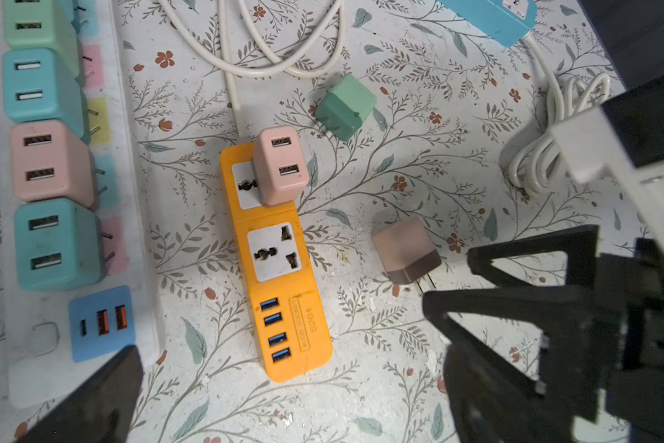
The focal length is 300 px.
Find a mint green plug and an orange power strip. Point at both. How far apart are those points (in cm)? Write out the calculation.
Mint green plug: pixel (344, 109), depth ≈ 27.3 cm
Orange power strip: pixel (293, 335), depth ≈ 20.8 cm
Offset in the image plane ≈ 16.6 cm
Depth offset = 27.3 − 20.8 = 6.5 cm
Straight-line distance = √(offset in the image plane² + depth offset²) = √(16.6² + 6.5²) = 17.8 cm
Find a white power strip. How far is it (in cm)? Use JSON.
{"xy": [46, 374], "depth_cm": 17.1}
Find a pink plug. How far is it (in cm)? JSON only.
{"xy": [278, 156], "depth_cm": 19.1}
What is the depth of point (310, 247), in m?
0.259
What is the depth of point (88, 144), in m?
0.208
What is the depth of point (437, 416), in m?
0.246
